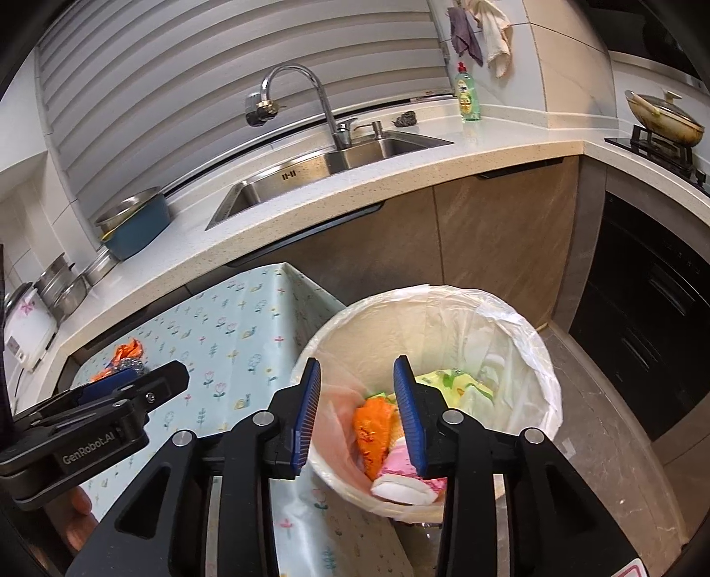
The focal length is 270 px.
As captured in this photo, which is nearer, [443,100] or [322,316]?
[322,316]

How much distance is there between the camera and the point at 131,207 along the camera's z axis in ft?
1.911

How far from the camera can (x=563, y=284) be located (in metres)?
0.787

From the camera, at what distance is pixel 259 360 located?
27.8cm

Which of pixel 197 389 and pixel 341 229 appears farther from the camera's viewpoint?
pixel 341 229

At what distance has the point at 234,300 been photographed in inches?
15.22

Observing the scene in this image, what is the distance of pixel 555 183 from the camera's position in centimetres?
52.7

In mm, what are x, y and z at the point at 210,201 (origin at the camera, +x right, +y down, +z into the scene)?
(-466, -310, 751)

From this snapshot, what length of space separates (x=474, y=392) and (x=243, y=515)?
0.886 feet

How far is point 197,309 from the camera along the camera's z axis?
0.403 metres

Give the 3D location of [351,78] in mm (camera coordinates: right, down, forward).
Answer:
(-19, -803, 770)

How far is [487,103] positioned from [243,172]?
0.919m

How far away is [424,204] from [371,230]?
0.375 feet

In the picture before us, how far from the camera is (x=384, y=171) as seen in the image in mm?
443

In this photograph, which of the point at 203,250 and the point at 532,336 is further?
the point at 203,250

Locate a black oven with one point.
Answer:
(657,302)

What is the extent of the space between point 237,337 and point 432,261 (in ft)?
1.393

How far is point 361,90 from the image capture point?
0.809 m
